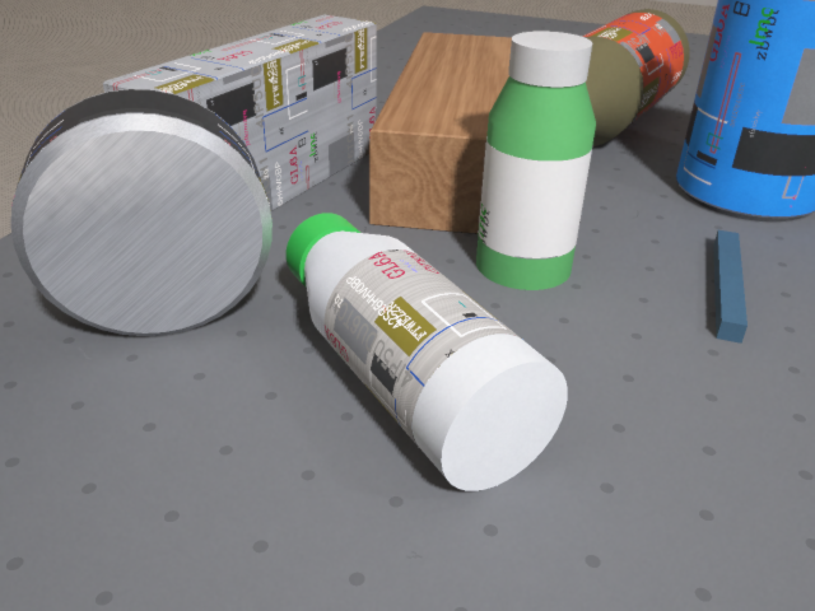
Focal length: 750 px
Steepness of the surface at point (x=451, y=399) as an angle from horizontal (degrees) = 50
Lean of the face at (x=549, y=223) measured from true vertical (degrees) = 0
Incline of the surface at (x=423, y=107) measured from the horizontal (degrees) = 0
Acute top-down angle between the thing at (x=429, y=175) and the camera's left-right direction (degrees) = 82
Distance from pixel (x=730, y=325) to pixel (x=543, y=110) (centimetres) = 10.8
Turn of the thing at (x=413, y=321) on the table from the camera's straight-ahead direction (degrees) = 32
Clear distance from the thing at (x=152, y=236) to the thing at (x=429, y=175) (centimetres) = 6.9
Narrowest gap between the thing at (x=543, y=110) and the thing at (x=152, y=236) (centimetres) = 8.9
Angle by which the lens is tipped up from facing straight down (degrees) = 57
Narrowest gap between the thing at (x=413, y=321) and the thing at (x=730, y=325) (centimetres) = 9.8
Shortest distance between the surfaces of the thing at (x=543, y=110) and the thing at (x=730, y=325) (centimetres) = 6.0
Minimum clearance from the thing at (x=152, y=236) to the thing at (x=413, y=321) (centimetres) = 0.8
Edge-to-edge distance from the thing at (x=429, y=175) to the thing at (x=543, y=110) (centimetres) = 0.7
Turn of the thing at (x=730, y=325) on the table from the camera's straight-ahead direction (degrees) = 17
